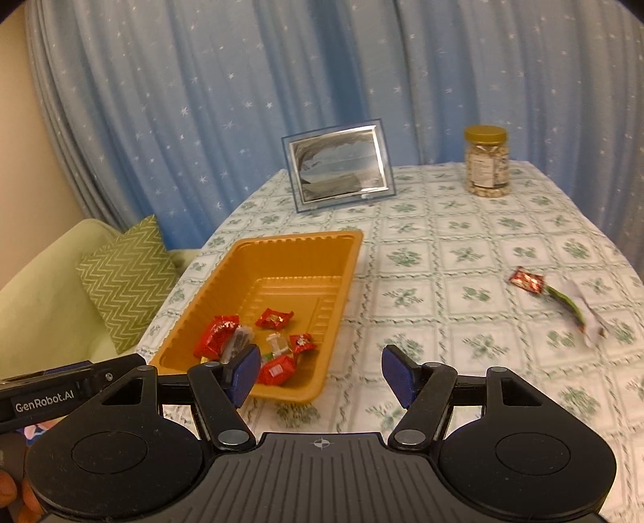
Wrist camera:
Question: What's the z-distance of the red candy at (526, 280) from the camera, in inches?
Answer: 13.3 in

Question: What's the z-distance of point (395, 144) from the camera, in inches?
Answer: 29.9 in

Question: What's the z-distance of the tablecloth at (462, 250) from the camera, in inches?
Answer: 17.2 in

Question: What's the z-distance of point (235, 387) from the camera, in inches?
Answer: 3.7 in

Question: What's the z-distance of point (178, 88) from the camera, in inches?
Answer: 30.3 in

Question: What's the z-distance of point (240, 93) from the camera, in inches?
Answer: 30.5 in

